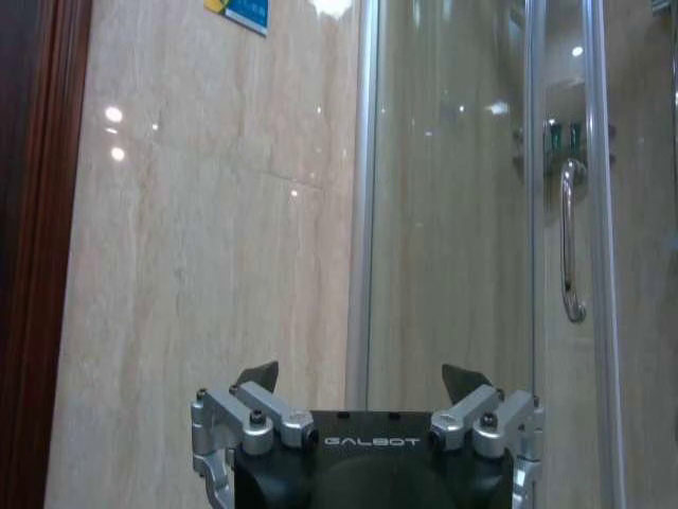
The point at (x=566, y=298) vs the wall near (x=286, y=318): is the first one nearer the camera? Reply YES or NO. YES.
What's the camera's distance to the point at (x=417, y=316)? 24.8 inches.
Judging from the image, how far is the point at (x=635, y=271) from the wall near (x=286, y=318)? 40.6 inches.
What's the camera depth reading for the point at (x=635, y=271)? 40.0 inches.
